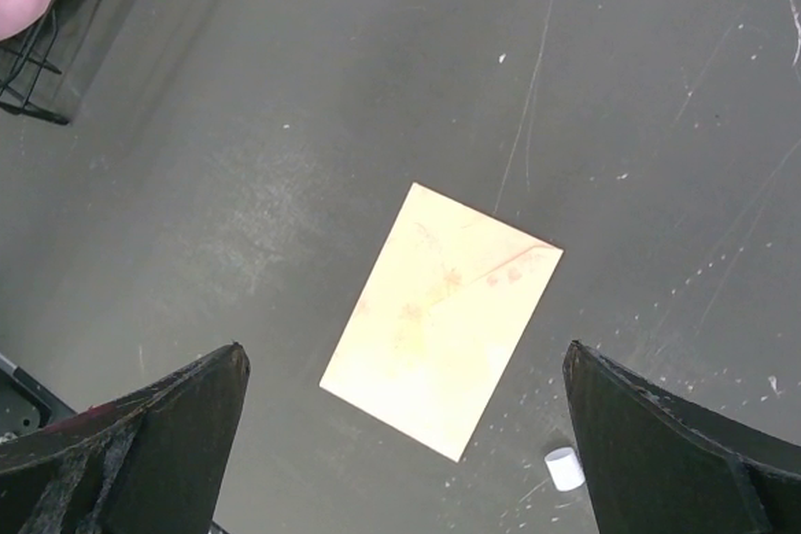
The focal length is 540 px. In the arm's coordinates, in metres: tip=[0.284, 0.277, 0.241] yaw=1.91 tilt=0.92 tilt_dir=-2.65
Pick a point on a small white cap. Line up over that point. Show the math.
Small white cap: pixel (563, 463)
Spot straight below the gripper: (473, 322)
Offset right in the picture ~ 0.059 m
Offset up in the picture ~ -0.090 m
Picture right, in the arm's axes = (cos(yaw), sin(yaw)) = (cos(1.91), sin(1.91)) = (-0.333, 0.943)
Picture up, in the arm's axes = (-sin(yaw), cos(yaw)) = (-0.943, -0.333)
Move = offset right * picture right + offset up * picture up = 0.059 * (-0.333, 0.943) + (-0.090) * (-0.943, -0.333) = (0.065, 0.086) m
Target = tip + move = (0.284, 0.277) + (0.065, 0.086) = (0.349, 0.363) m
Distance to move = sqrt(0.065**2 + 0.086**2) = 0.108 m
Lined up to begin with (within 0.02 m)? 0.108 >= 0.02, so no
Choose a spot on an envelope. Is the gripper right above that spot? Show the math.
Envelope: pixel (456, 283)
Spot straight below the gripper: (473, 322)
Offset right in the picture ~ -0.012 m
Offset up in the picture ~ 0.026 m
Picture right, in the arm's axes = (cos(yaw), sin(yaw)) = (cos(1.91), sin(1.91)) = (-0.333, 0.943)
Picture up, in the arm's axes = (-sin(yaw), cos(yaw)) = (-0.943, -0.333)
Move = offset right * picture right + offset up * picture up = -0.012 * (-0.333, 0.943) + 0.026 * (-0.943, -0.333) = (-0.021, -0.020) m
Target = tip + move = (0.284, 0.277) + (-0.021, -0.020) = (0.263, 0.257) m
Distance to move = sqrt((-0.021)**2 + (-0.020)**2) = 0.029 m
Lined up (within 0.02 m)? 0.029 >= 0.02, so no
